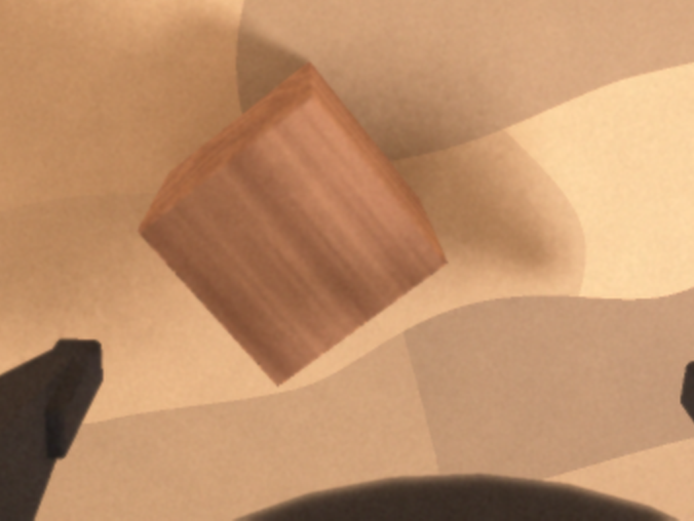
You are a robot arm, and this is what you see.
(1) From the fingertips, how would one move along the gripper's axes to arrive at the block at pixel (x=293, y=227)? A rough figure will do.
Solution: left: 14 millimetres; up: 23 millimetres; back: 2 millimetres
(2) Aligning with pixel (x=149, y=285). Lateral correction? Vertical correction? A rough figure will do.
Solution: left: 41 millimetres; up: 1 millimetre
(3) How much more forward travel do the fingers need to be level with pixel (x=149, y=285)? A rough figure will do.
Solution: about 26 millimetres
